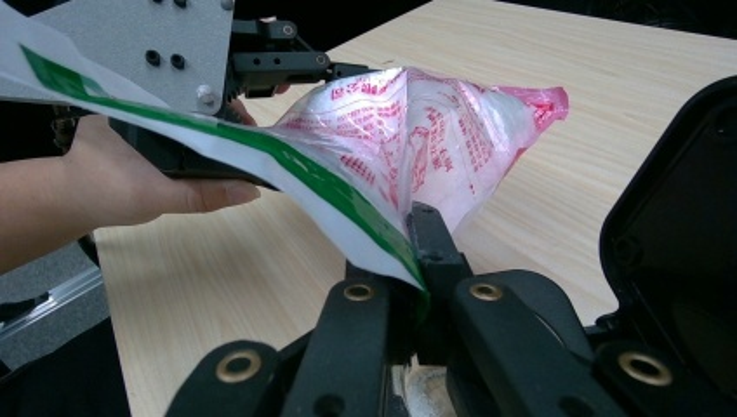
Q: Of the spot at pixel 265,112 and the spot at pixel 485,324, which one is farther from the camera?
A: The spot at pixel 265,112
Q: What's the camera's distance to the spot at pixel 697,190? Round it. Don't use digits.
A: Ten centimetres
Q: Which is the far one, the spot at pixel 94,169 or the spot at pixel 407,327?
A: The spot at pixel 94,169
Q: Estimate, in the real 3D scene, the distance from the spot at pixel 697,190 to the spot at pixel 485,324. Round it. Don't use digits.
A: Eight centimetres
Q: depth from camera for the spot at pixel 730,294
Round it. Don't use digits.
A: Nine centimetres
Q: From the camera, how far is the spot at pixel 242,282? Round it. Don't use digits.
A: Twenty-eight centimetres
